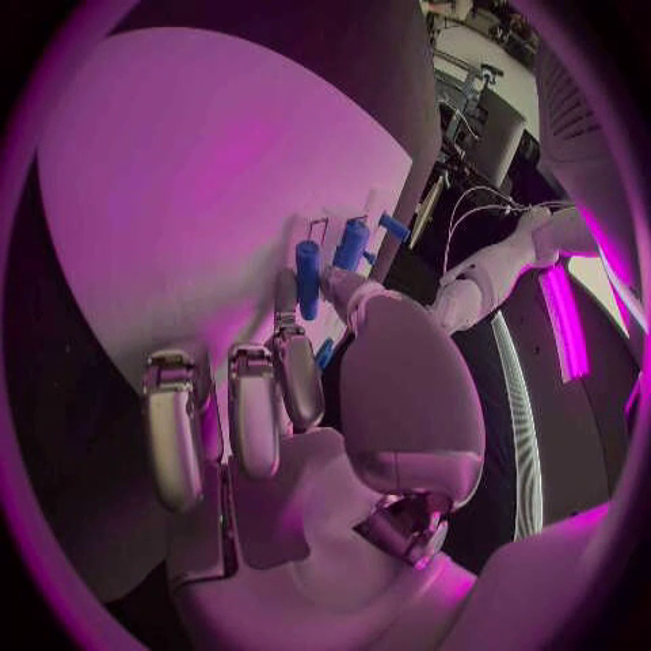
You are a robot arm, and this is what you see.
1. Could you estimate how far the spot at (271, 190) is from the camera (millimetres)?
81
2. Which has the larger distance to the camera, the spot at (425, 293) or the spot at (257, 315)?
spot at (425, 293)
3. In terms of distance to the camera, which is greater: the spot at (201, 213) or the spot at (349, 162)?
spot at (349, 162)
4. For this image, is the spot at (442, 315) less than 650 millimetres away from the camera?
Yes
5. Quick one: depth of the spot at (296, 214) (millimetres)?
105
